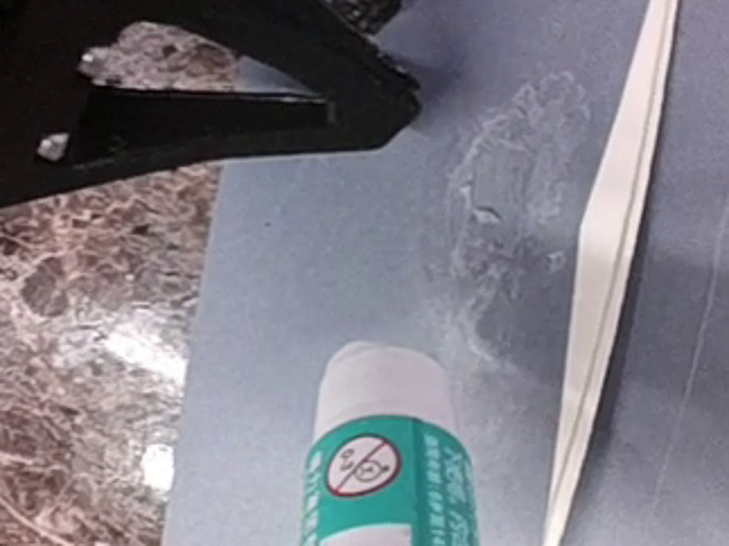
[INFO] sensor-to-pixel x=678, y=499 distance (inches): 6
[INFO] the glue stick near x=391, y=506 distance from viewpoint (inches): 3
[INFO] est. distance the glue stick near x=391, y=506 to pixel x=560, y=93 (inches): 4
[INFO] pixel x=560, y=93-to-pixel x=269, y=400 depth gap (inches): 1
